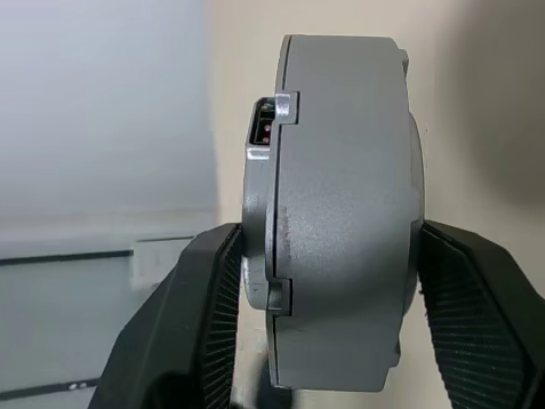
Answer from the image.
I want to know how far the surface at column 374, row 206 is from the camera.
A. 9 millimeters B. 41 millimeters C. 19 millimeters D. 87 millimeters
D
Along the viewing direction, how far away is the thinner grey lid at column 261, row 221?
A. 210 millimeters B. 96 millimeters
B
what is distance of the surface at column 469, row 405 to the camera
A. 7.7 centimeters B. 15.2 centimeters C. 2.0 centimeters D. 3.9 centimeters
A
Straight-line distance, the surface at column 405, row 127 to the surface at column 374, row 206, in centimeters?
1.9 centimeters
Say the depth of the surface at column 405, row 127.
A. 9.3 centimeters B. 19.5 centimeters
A
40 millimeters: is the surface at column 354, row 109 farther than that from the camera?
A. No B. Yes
B
